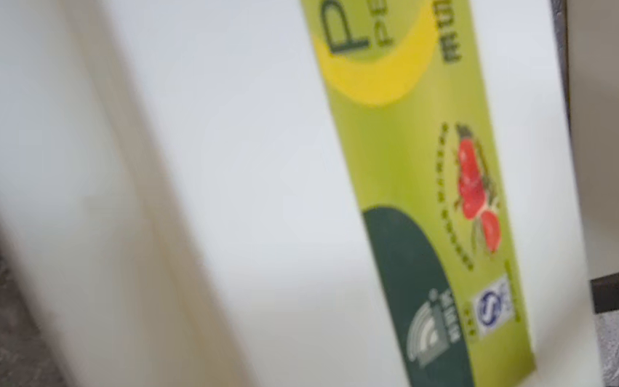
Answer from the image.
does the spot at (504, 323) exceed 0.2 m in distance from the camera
no
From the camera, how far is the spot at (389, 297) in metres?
0.067 m
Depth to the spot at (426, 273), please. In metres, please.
0.071 m
